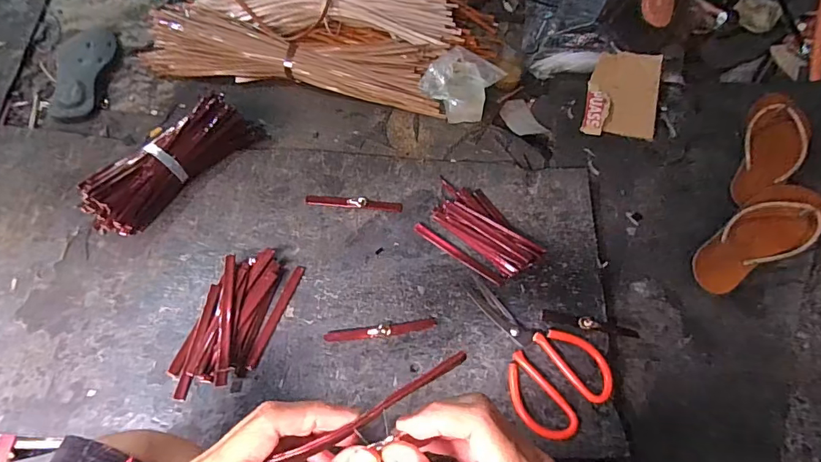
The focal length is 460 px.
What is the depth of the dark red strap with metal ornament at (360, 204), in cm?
69.4
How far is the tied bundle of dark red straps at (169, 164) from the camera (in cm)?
69.0
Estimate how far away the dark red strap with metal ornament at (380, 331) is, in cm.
60.7
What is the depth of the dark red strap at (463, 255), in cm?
65.9
